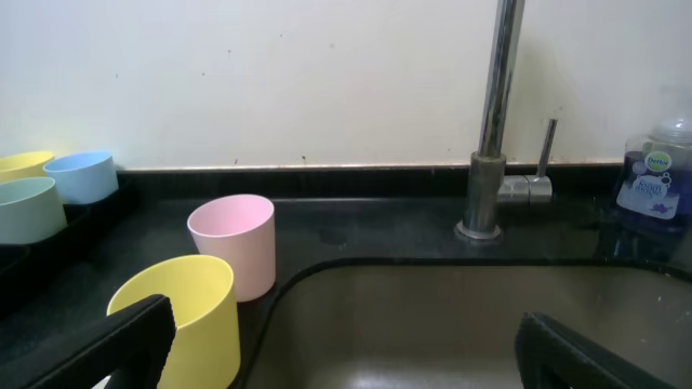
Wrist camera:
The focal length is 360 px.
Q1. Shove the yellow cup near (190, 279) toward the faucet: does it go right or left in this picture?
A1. Right

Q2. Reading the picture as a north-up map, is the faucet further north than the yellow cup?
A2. Yes

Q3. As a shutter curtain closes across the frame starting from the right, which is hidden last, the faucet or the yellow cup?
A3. The yellow cup

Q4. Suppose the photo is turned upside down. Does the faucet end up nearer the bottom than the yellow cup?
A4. Yes

